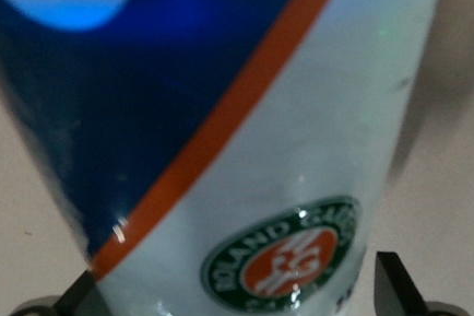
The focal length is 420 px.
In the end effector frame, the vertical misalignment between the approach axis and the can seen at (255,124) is 6.7 centimeters up.
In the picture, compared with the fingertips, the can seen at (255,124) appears higher.
